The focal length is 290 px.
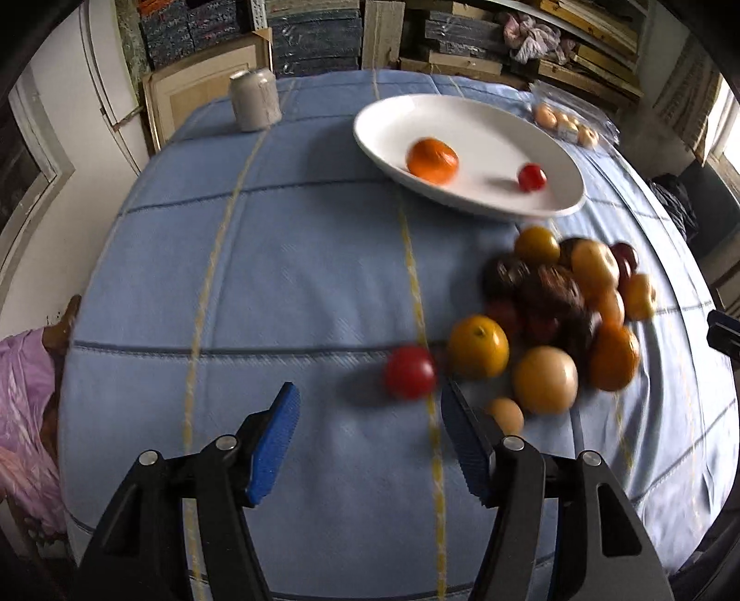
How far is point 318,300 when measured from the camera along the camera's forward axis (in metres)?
0.190

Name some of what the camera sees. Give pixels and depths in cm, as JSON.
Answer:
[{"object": "drink can", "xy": [255, 100], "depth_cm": 26.2}, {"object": "white plate", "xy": [467, 120], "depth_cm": 30.2}, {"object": "small red tomato", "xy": [532, 177], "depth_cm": 22.1}]

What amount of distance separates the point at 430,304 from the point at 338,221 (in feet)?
0.333

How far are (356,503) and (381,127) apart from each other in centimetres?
34.4

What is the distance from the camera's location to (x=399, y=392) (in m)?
0.145

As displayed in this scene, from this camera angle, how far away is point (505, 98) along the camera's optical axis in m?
0.397

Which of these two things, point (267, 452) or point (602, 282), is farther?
point (602, 282)

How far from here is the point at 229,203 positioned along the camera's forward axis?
0.234 metres

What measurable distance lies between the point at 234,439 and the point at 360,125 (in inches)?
11.24

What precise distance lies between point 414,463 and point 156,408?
175 millimetres

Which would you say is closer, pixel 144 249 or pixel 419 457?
pixel 419 457

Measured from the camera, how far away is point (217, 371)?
16.5cm

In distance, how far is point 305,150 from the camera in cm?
27.4

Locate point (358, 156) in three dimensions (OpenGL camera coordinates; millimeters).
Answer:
(-14, 166, -266)

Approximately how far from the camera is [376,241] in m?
0.213

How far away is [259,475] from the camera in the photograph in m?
0.067

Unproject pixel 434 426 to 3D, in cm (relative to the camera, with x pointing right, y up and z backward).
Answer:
(3.6, -6.5, -15.4)

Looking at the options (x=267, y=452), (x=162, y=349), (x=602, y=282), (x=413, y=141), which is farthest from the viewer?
(x=413, y=141)
